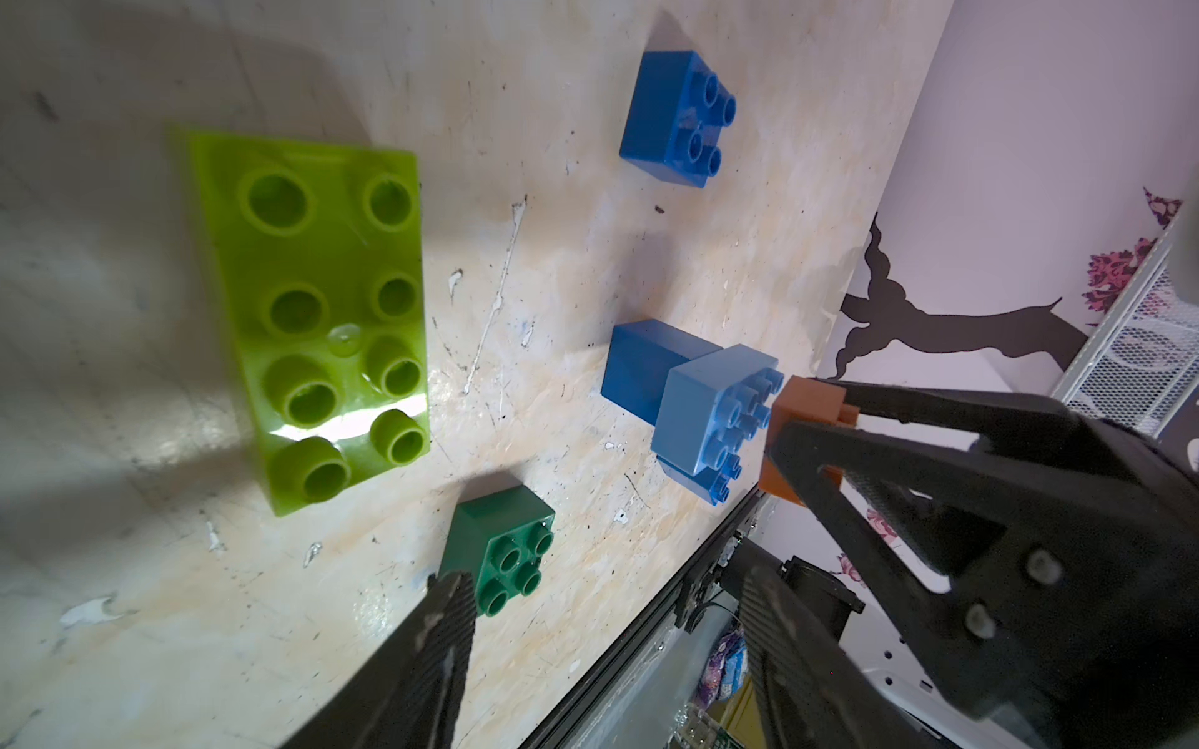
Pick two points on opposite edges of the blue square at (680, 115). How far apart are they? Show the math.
Actual size ≈ 3.5 cm
Endpoints: (631, 103), (723, 127)
Apparent size = sqrt((723 - 631)^2 + (127 - 103)^2) = 95 px
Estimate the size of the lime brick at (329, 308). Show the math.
Actual size ≈ 6.1 cm
Endpoints: (298, 142), (361, 480)
Apparent size = sqrt((361 - 298)^2 + (480 - 142)^2) = 344 px
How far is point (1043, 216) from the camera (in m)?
0.517
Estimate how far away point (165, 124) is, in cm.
6.5
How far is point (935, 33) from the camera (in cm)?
47.0
